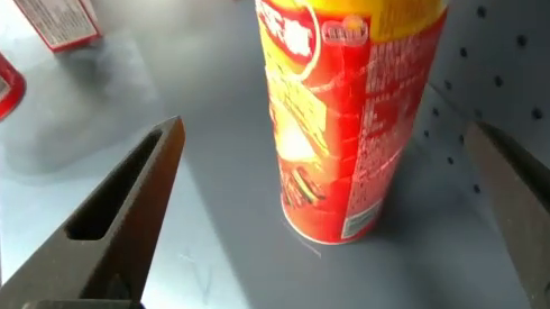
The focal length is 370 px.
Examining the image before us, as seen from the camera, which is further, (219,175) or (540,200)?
(219,175)

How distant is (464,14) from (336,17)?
10.9cm

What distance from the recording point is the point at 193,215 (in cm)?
26.4

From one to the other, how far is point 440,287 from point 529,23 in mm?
160

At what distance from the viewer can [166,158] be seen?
106 mm

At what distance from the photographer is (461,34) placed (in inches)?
6.96

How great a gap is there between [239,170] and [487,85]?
17.6 centimetres

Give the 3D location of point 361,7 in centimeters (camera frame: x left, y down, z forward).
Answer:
(-2.3, -3.9, 9.3)

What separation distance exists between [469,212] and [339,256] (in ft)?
0.30

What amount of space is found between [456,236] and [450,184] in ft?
0.11

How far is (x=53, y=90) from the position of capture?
13.42 inches

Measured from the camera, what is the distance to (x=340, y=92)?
0.12 meters

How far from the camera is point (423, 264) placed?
23.2cm

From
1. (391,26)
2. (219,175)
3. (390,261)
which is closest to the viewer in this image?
(391,26)

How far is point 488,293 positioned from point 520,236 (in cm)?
16.2

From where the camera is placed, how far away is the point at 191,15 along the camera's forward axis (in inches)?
15.30

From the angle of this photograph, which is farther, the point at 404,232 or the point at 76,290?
the point at 404,232

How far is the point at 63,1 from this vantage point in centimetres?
33.1

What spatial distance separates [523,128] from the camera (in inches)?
6.61

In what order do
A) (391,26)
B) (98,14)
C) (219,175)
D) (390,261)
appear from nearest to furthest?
1. (391,26)
2. (390,261)
3. (219,175)
4. (98,14)

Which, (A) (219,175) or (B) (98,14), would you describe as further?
(B) (98,14)

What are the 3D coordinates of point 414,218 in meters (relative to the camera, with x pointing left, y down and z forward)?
(-0.096, 0.044, 0.247)

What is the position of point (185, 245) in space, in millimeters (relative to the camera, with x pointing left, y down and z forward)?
(59, 60, 252)
